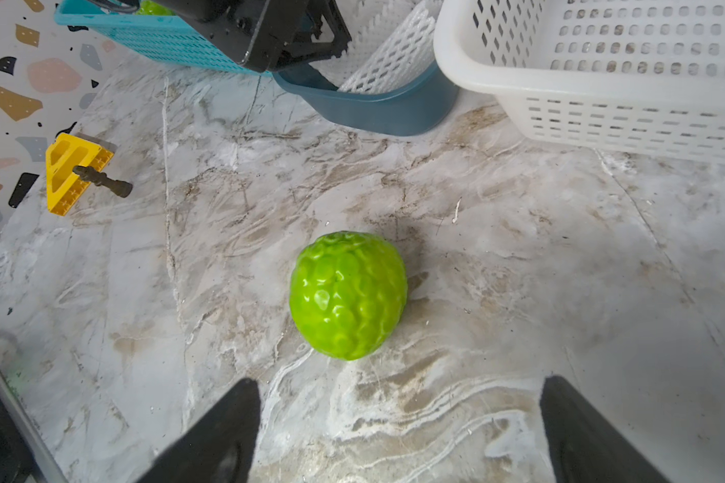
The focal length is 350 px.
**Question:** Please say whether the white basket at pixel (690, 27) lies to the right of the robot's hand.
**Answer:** Yes

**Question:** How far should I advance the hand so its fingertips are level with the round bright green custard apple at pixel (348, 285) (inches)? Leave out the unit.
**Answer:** 3.5

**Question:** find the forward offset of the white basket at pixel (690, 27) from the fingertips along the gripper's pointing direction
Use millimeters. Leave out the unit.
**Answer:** 201

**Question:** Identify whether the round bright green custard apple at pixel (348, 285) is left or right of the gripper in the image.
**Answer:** left

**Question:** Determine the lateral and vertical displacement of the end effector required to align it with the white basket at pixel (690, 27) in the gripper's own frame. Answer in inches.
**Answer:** 7.8 right, 3.2 up

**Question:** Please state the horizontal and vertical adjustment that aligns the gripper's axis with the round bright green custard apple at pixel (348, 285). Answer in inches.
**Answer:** 1.2 left, 1.5 down

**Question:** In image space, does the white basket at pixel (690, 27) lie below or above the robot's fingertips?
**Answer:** Above

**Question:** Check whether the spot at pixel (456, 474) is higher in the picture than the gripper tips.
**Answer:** No

